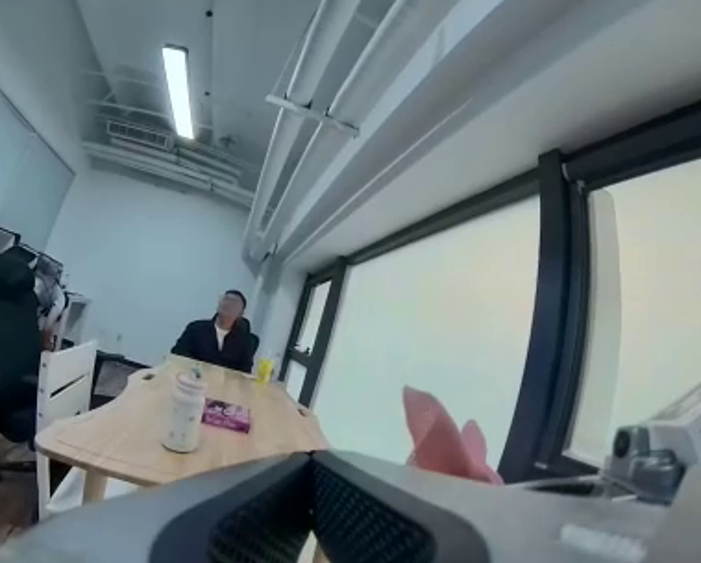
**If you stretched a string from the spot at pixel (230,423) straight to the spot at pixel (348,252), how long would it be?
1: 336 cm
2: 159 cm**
2: 159 cm

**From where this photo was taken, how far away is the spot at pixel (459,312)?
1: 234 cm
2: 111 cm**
2: 111 cm

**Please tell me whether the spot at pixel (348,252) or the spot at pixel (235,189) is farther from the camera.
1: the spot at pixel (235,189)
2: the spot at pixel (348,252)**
1: the spot at pixel (235,189)

